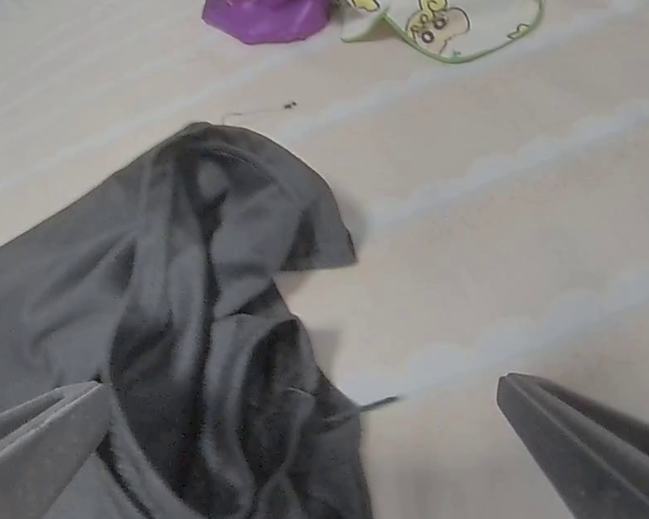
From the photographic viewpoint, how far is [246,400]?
0.163m

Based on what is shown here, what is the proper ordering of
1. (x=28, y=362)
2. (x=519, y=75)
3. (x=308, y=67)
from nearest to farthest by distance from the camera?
(x=28, y=362), (x=519, y=75), (x=308, y=67)

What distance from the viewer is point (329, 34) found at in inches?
11.01

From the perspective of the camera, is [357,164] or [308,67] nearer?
[357,164]

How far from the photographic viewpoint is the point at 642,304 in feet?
0.481

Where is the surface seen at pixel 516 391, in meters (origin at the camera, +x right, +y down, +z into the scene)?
(0.043, 0.031, 0.093)

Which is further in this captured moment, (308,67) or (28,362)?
(308,67)

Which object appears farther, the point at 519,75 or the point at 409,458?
the point at 519,75

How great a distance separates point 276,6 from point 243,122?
103 millimetres

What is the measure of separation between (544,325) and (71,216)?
27.2 cm

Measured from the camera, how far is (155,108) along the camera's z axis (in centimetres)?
30.2

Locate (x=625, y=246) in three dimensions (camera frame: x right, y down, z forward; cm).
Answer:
(12.4, -0.1, 15.8)

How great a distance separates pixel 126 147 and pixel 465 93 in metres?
0.238

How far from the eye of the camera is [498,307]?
166 mm

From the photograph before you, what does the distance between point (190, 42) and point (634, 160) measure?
0.347 metres

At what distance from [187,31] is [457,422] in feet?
1.237

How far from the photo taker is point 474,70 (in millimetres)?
225

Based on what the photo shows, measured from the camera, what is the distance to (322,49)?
27.3 centimetres

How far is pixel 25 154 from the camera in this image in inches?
13.28

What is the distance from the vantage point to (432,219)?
0.633 feet

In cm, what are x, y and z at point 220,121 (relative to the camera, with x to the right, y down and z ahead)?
(-6.9, -9.1, 27.0)

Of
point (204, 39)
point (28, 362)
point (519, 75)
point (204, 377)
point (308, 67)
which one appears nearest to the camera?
point (204, 377)

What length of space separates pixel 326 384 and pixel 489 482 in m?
0.070
